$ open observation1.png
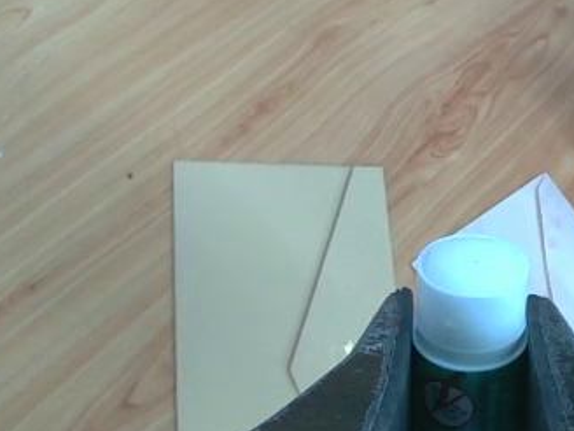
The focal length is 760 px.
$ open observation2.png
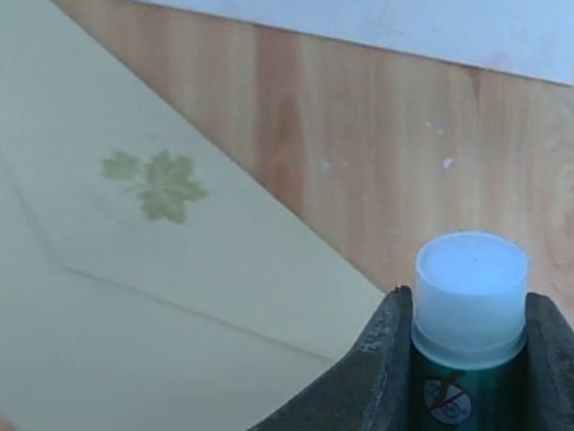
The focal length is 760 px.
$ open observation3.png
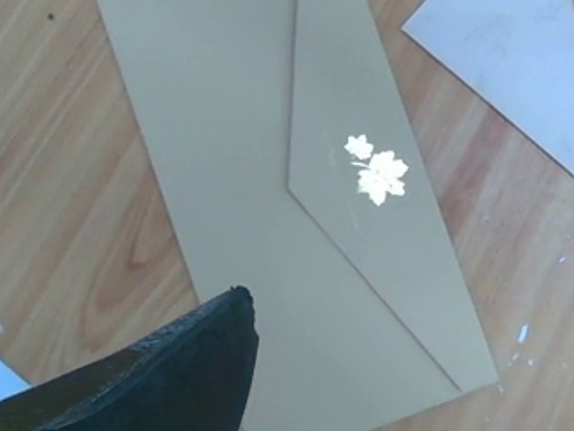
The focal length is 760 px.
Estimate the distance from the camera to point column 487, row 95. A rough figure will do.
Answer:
About 34 centimetres
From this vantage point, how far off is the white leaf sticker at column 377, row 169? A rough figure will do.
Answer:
About 34 centimetres
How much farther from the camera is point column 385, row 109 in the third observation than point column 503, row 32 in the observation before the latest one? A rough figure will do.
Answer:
9 centimetres
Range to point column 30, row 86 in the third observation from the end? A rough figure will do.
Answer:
About 41 centimetres
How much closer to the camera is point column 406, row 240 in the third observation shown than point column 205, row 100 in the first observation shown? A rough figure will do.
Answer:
9 centimetres
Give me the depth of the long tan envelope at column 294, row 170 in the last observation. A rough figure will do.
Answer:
About 34 centimetres
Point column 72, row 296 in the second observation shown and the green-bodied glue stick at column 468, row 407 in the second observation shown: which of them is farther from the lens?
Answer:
Point column 72, row 296 in the second observation shown
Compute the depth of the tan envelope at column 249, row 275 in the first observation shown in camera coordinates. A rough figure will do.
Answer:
About 39 centimetres
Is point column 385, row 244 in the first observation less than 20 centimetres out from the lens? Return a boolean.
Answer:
False
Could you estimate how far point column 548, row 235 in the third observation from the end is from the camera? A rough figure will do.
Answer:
About 43 centimetres
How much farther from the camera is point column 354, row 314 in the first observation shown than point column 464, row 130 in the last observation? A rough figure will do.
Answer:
6 centimetres
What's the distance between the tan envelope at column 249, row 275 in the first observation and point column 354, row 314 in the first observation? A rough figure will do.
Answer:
About 6 centimetres
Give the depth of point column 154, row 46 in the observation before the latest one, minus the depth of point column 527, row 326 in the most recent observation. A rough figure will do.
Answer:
-6 centimetres
